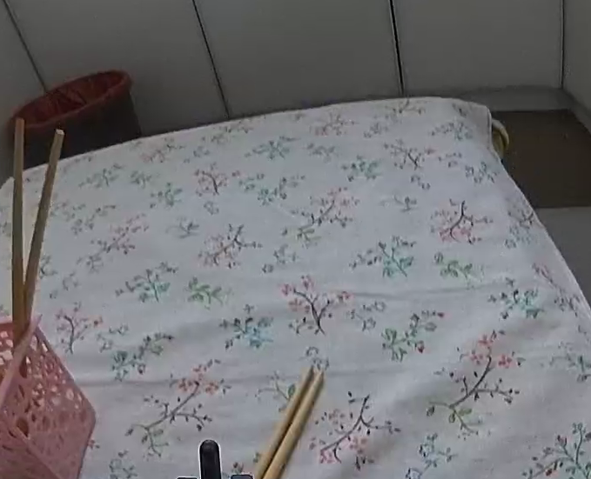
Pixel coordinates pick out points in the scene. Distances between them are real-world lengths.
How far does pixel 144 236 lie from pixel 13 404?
26.0 centimetres

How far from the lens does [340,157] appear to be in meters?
0.549

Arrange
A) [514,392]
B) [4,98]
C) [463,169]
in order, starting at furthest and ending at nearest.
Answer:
[4,98] → [463,169] → [514,392]

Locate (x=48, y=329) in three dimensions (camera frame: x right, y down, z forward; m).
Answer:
(-0.213, 0.073, 0.425)

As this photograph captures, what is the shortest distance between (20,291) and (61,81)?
1.019 metres

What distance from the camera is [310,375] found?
1.144 ft

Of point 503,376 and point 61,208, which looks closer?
point 503,376

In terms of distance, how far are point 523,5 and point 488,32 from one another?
0.358 feet

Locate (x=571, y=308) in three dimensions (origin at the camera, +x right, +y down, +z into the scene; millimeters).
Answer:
(211, 41, 369)

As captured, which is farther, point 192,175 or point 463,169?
point 192,175

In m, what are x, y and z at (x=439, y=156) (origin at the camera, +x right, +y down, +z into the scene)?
(0.145, -0.087, 0.526)

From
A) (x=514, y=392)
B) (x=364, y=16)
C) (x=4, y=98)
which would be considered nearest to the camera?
(x=514, y=392)

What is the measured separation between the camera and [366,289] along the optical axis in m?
0.404

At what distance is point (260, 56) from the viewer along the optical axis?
1129 mm

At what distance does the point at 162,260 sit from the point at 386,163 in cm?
23.7

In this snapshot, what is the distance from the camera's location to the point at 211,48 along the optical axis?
3.653 feet

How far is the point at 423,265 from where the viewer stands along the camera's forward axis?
0.416m

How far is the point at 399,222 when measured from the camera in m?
0.460

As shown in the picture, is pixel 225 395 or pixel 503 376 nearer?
pixel 503 376

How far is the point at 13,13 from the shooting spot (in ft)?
3.331

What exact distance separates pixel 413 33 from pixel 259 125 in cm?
64.4

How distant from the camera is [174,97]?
118.1 cm

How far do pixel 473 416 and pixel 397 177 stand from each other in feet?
0.862
